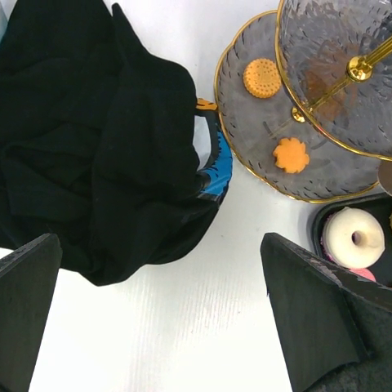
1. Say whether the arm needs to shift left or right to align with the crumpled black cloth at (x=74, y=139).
left
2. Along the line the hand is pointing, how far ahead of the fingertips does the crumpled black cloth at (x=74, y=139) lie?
18.4cm
